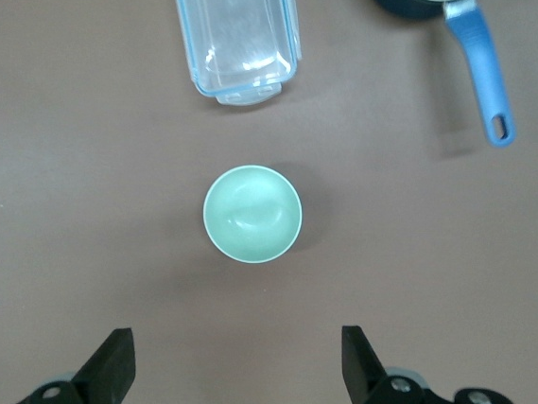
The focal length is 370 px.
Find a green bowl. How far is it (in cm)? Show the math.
Pixel: (252, 208)
Edge pixels: (203, 214), (302, 214)
Apparent size = 302 − 203 = 99 px
True size ≈ 13.6 cm
Distance from the camera = focal length × true size / apparent size = 370 × 13.6 / 99 = 50.8 cm
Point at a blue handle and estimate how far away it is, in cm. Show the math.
Pixel: (464, 19)
Edge pixels: (458, 1), (508, 144)
Apparent size = √((508 − 458)² + (144 − 1)²) = 151 px
True size ≈ 17.5 cm
Distance from the camera = focal length × true size / apparent size = 370 × 17.5 / 151 = 42.9 cm
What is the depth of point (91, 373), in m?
0.115
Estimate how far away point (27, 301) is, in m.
0.602
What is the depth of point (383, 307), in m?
0.547
